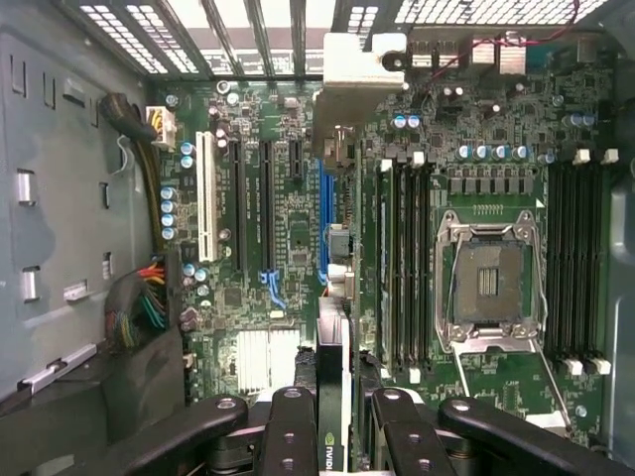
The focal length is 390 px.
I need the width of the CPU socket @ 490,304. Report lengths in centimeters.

Around 8 centimeters

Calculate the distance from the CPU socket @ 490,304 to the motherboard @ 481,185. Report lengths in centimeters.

Around 9 centimeters

